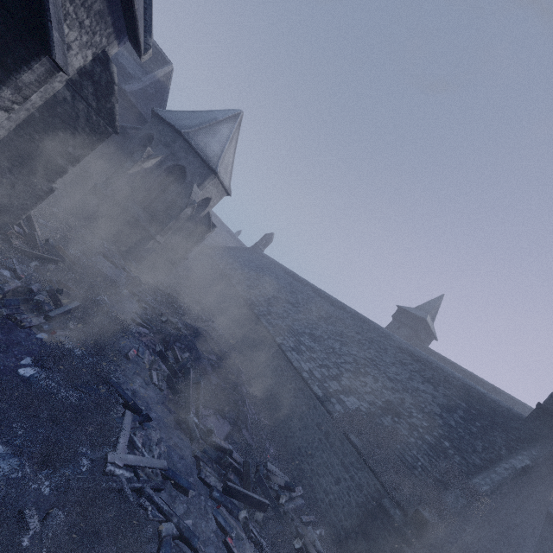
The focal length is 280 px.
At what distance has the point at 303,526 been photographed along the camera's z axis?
8.10m

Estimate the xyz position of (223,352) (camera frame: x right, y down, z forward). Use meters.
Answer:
(-2.87, 4.13, 14.92)

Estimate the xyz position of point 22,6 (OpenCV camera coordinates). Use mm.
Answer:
(-3454, -3677, 3766)

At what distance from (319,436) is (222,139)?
17532mm

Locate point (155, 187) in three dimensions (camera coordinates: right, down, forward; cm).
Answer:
(-717, -532, 1644)

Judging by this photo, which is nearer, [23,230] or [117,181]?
[23,230]

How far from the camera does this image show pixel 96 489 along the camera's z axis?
4531mm

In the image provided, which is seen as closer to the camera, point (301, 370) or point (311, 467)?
point (311, 467)

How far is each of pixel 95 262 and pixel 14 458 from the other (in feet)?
31.7

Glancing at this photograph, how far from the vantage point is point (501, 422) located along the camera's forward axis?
12578 mm

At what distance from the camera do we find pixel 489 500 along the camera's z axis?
8.52 m

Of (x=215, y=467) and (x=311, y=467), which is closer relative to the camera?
(x=215, y=467)

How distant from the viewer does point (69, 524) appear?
4035mm

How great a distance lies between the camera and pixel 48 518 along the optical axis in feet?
12.7

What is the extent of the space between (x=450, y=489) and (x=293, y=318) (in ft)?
45.3

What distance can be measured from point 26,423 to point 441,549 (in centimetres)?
1226

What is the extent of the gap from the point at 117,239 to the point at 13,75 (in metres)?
13.4

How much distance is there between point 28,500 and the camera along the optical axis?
3955 millimetres

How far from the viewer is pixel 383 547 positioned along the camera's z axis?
8.08 m

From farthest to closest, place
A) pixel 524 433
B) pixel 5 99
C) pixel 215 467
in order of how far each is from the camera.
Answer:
1. pixel 524 433
2. pixel 215 467
3. pixel 5 99

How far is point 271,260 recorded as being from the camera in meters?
41.7

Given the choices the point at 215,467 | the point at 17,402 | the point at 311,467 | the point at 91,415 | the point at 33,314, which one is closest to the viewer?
the point at 17,402

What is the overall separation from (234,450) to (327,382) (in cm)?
686
